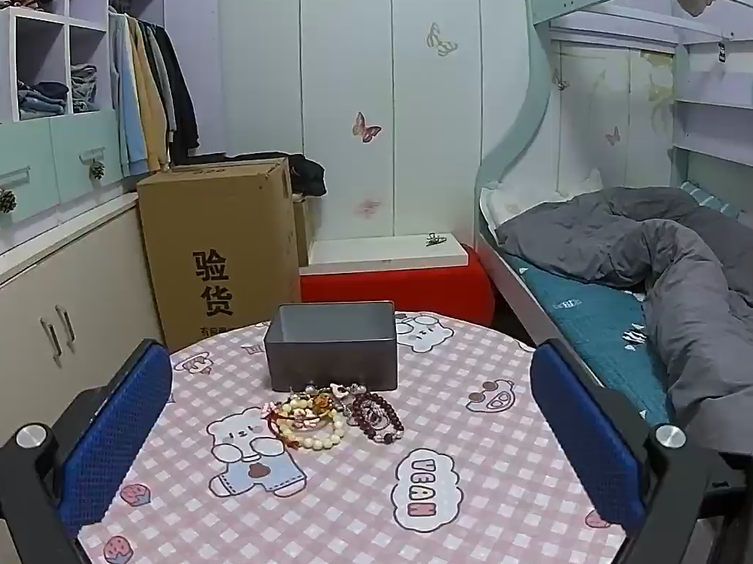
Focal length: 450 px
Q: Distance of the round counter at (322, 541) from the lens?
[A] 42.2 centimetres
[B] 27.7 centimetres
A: B
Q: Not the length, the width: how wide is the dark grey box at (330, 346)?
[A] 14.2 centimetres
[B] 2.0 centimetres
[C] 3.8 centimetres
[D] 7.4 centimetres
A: A
